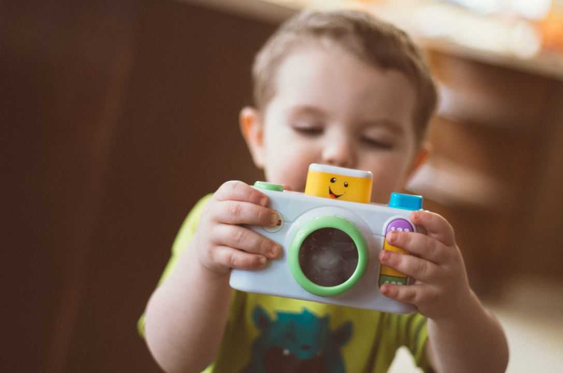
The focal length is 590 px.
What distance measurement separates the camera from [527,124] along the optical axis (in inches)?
67.2

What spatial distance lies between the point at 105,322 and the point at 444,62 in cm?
124

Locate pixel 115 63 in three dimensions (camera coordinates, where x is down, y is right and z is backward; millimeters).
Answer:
(-164, -220, -788)

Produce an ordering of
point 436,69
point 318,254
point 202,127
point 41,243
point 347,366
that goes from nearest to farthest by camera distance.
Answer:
point 318,254, point 347,366, point 41,243, point 202,127, point 436,69

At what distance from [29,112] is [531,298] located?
5.62 ft

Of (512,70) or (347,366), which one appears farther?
(512,70)

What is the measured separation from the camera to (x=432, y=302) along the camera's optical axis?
395 mm

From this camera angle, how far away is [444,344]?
463 mm

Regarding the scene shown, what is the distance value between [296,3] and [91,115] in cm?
80

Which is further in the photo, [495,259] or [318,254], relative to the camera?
[495,259]

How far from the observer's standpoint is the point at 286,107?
610 mm

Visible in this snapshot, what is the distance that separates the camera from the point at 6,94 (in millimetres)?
684

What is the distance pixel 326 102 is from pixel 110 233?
401mm

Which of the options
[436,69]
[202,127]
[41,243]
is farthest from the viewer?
[436,69]

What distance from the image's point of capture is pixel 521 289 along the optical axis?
76.1 inches

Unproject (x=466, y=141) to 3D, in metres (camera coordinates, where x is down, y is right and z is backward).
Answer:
(-0.13, 0.54, -1.74)

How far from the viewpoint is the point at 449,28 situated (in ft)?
6.46

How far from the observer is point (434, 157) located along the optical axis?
1.77 m

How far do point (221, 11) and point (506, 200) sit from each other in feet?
3.73

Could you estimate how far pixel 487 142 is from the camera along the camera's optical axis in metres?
1.72

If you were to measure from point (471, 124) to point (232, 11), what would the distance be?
3.19 ft

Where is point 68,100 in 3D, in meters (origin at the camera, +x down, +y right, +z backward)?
(-0.11, -0.26, -0.73)

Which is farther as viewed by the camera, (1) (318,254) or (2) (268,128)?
(2) (268,128)
